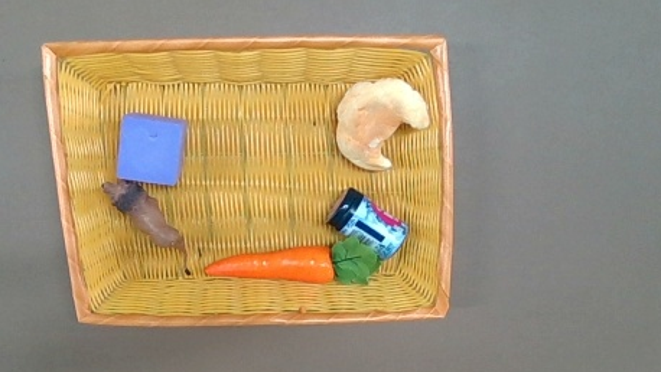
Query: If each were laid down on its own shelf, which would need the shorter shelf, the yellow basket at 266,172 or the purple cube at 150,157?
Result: the purple cube
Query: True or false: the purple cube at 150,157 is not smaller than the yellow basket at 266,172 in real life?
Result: false
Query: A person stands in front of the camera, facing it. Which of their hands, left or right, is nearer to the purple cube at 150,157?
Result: right
